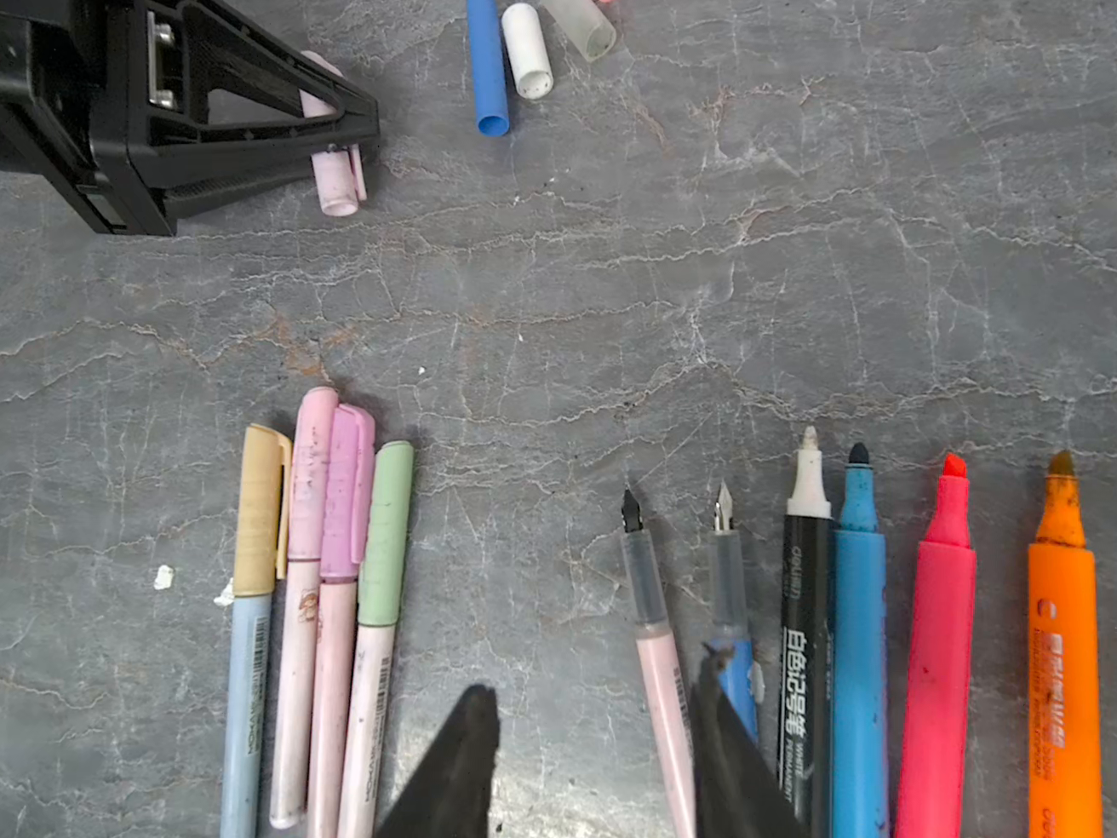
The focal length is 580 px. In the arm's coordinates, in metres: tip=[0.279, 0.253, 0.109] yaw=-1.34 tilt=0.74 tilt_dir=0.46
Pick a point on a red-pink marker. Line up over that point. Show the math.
Red-pink marker: at (943, 592)
Spot straight below the gripper: (640, 646)
Error right in the picture ≈ 0.087 m
Error up in the picture ≈ 0.017 m
Picture right, in the arm's axes = (cos(yaw), sin(yaw)) = (cos(-1.34), sin(-1.34)) = (0.229, -0.973)
Picture up, in the arm's axes = (-sin(yaw), cos(yaw)) = (0.973, 0.229)
Move = error right * picture right + error up * picture up = 0.087 * (0.229, -0.973) + 0.017 * (0.973, 0.229) = (0.036, -0.081) m
Goal = tip + move = (0.279, 0.253) + (0.036, -0.081) = (0.315, 0.172) m
Length of the move = sqrt(0.036^2 + (-0.081)^2) = 0.089 m
Already lined up (within 0.02 m)? 0.089 >= 0.02, so no
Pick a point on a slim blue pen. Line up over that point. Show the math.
Slim blue pen: at (733, 638)
Spot straight below the gripper: (640, 646)
Error right in the picture ≈ 0.028 m
Error up in the picture ≈ 0.003 m
Picture right, in the arm's axes = (cos(yaw), sin(yaw)) = (cos(-1.34), sin(-1.34)) = (0.229, -0.973)
Picture up, in the arm's axes = (-sin(yaw), cos(yaw)) = (0.973, 0.229)
Move = error right * picture right + error up * picture up = 0.028 * (0.229, -0.973) + 0.003 * (0.973, 0.229) = (0.009, -0.027) m
Goal = tip + move = (0.279, 0.253) + (0.009, -0.027) = (0.288, 0.226) m
Length of the move = sqrt(0.009^2 + (-0.027)^2) = 0.028 m
Already lined up (within 0.02 m)? 0.028 >= 0.02, so no
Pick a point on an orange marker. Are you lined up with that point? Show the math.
Orange marker: at (1068, 826)
Spot straight below the gripper: (640, 646)
Error right in the picture ≈ 0.109 m
Error up in the picture ≈ -0.037 m
Picture right, in the arm's axes = (cos(yaw), sin(yaw)) = (cos(-1.34), sin(-1.34)) = (0.229, -0.973)
Picture up, in the arm's axes = (-sin(yaw), cos(yaw)) = (0.973, 0.229)
Move = error right * picture right + error up * picture up = 0.109 * (0.229, -0.973) + (-0.037) * (0.973, 0.229) = (-0.011, -0.115) m
Goal = tip + move = (0.279, 0.253) + (-0.011, -0.115) = (0.268, 0.138) m
Length of the move = sqrt((-0.011)^2 + (-0.115)^2) = 0.116 m
Lined up (within 0.02 m)? 0.116 >= 0.02, so no
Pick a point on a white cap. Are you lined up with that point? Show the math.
White cap: at (524, 31)
Spot straight below the gripper: (640, 646)
Error right in the picture ≈ -0.042 m
Error up in the picture ≈ 0.211 m
Picture right, in the arm's axes = (cos(yaw), sin(yaw)) = (cos(-1.34), sin(-1.34)) = (0.229, -0.973)
Picture up, in the arm's axes = (-sin(yaw), cos(yaw)) = (0.973, 0.229)
Move = error right * picture right + error up * picture up = -0.042 * (0.229, -0.973) + 0.211 * (0.973, 0.229) = (0.196, 0.089) m
Goal = tip + move = (0.279, 0.253) + (0.196, 0.089) = (0.475, 0.342) m
Length of the move = sqrt(0.196^2 + 0.089^2) = 0.215 m
Lined up (within 0.02 m)? 0.215 >= 0.02, so no
